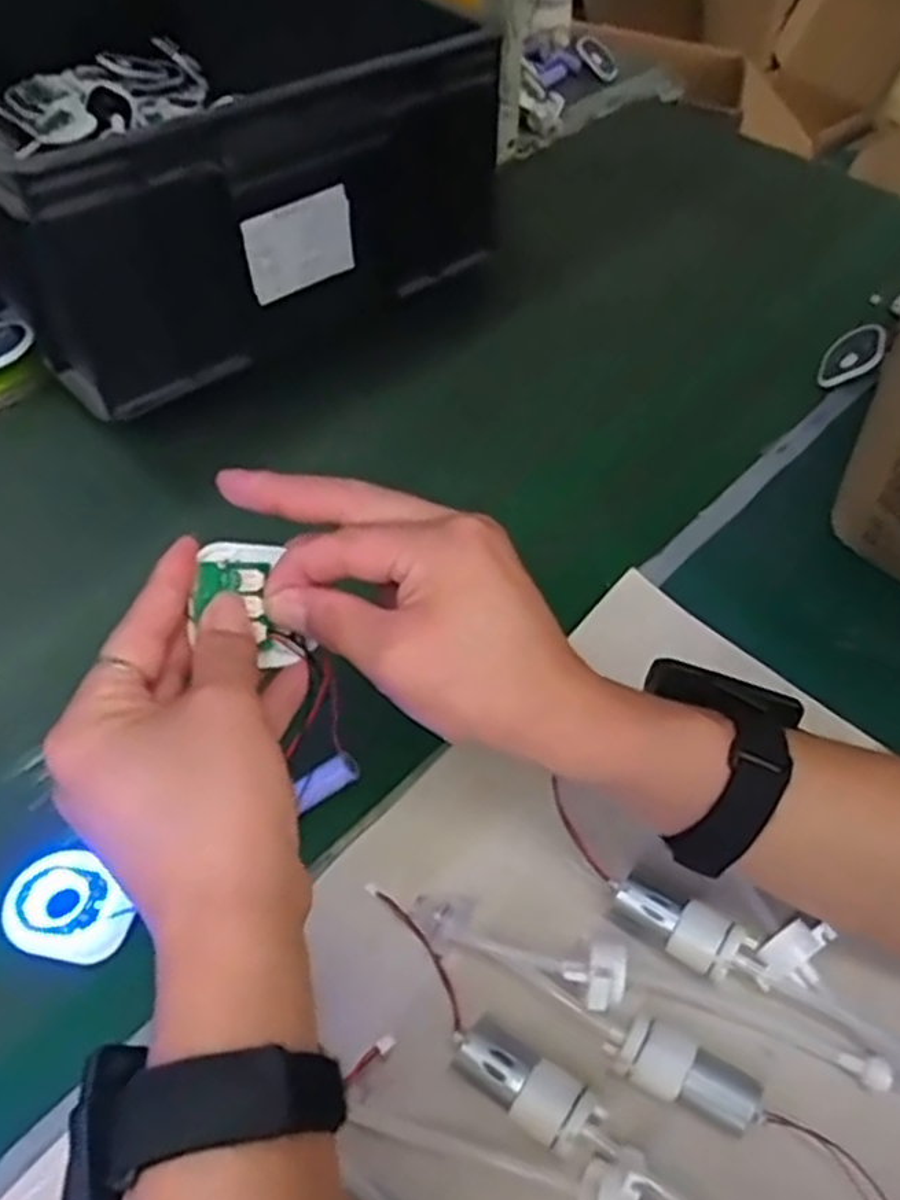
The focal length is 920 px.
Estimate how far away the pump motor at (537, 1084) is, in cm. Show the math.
Edges: (453, 1041), (604, 1145)
True size ~ 7.4 cm
Size in pixels = sqrt((604 - 453)**2 + (1145 - 1041)**2) = 183 px
Depth = focal length * true size / size in pixels = 920 * 7.4 / 183 = 37.2 cm
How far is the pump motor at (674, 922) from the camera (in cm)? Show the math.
Edges: (613, 890), (751, 971)
True size ~ 7.1 cm
Size in pixels = sqrt((751 - 613)**2 + (971 - 890)**2) = 160 px
Depth = focal length * true size / size in pixels = 920 * 7.1 / 160 = 40.8 cm
